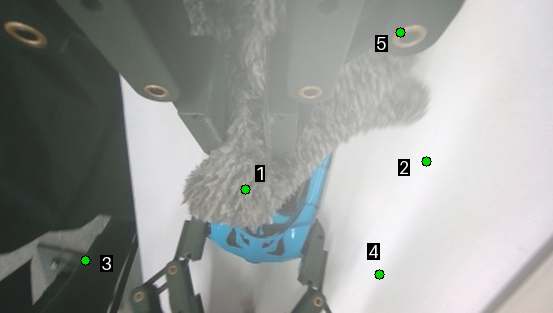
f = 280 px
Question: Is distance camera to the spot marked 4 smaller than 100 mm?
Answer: no

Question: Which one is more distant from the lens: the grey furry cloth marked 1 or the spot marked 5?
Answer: the grey furry cloth marked 1

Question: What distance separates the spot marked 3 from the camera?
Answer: 426 mm

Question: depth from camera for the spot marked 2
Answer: 175 mm

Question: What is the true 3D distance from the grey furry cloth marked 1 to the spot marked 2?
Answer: 132 mm

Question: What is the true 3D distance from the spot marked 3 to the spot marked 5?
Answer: 520 mm

